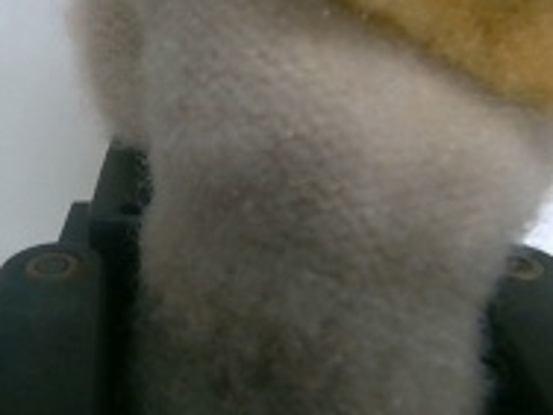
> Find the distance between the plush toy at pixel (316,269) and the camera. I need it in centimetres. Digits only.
6.5
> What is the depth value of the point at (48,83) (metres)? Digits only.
0.138
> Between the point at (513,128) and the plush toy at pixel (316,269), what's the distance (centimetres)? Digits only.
2.4
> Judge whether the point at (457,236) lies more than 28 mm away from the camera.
yes
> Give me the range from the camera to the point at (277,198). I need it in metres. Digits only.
0.064
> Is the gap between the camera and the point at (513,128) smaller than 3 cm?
no
